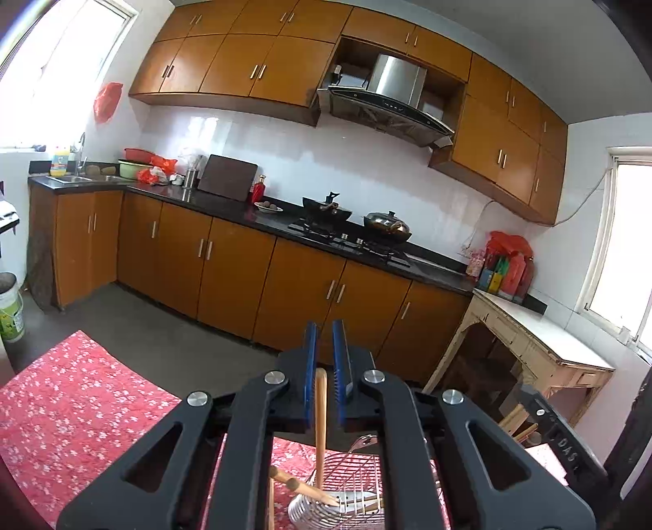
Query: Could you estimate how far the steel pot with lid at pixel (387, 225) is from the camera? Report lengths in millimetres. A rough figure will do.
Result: 1430 mm
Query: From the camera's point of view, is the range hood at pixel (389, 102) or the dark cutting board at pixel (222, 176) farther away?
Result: the dark cutting board
